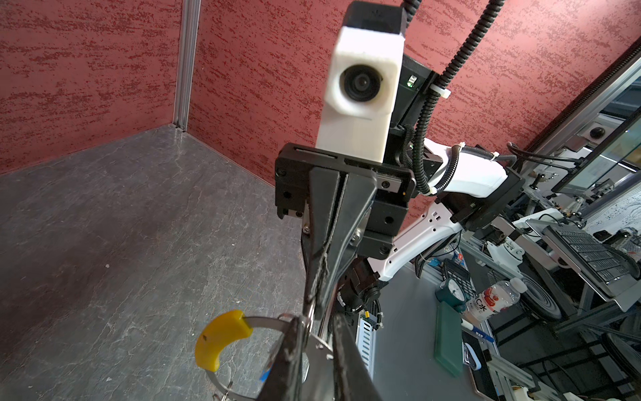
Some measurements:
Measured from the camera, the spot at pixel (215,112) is 80.7 cm away.
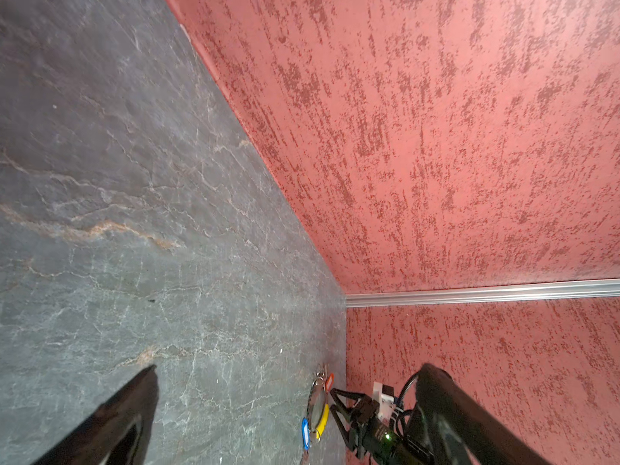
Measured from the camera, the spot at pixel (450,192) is 55.1 cm away.
